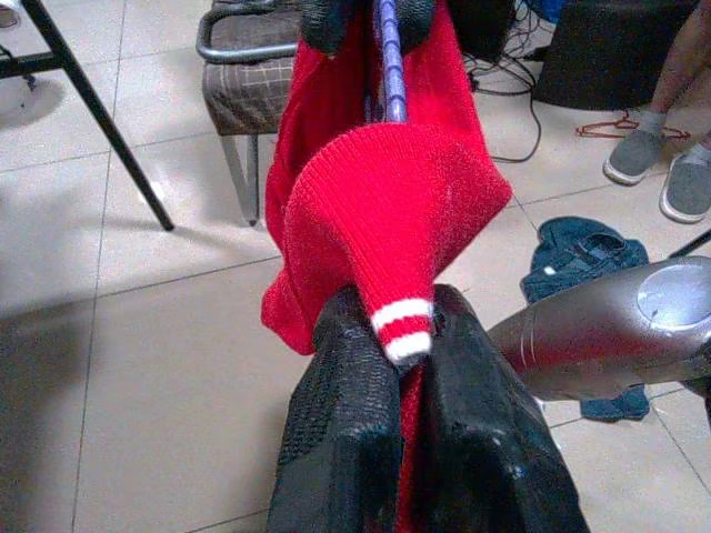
What is the distance between the camera and the spot at 417,273?
A) 32 mm
B) 130 mm
C) 65 mm
D) 16 mm

C

What's the depth of the spot at 129,413 in this frame?
A) 467 mm
B) 921 mm

B

Can you tell how far the spot at 300,121 is from the camera?
A) 190 mm
B) 335 mm
C) 108 mm

A

How far off is the spot at 407,308 from whoever took this picture?
A) 62 mm
B) 30 mm

A

How far does the spot at 66,378 lie from the point of view of this shot?
A) 962 mm
B) 632 mm

A

